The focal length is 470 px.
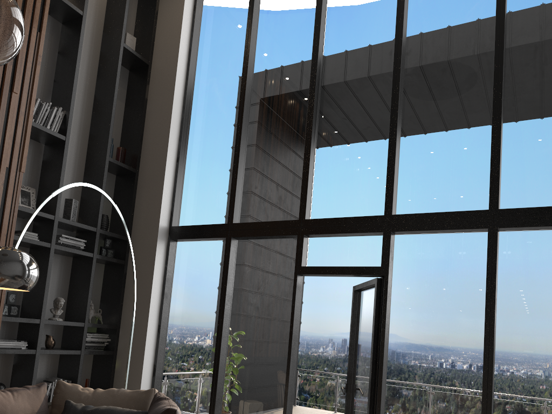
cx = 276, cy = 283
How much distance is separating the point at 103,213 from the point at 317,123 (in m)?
2.70

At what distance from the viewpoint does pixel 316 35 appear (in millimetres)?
4831

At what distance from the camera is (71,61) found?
4.88 m

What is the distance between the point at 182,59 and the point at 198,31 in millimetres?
493

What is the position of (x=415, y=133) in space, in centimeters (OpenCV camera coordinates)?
(127, -136, 429)

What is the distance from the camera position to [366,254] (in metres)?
4.36

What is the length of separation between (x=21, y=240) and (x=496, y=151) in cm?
423

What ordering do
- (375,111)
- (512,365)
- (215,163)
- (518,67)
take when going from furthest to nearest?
1. (215,163)
2. (375,111)
3. (518,67)
4. (512,365)

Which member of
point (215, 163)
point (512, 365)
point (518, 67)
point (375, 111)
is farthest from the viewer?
point (215, 163)

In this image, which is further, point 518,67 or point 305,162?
point 305,162

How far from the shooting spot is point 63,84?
4886 mm

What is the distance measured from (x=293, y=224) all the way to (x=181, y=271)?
1.54 m

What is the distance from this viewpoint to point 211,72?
5618mm

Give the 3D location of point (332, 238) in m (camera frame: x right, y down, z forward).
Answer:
(0.55, -0.44, 4.54)

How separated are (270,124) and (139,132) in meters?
1.66

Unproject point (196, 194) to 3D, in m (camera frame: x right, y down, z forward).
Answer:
(-0.92, -1.04, 5.47)

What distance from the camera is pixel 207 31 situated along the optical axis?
226 inches

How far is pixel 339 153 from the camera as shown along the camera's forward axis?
182 inches

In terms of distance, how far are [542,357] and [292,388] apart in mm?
2133

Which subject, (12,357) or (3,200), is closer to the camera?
(3,200)

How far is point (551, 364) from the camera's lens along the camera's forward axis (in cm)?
353

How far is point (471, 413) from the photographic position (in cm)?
375

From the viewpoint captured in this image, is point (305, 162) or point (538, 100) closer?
point (538, 100)
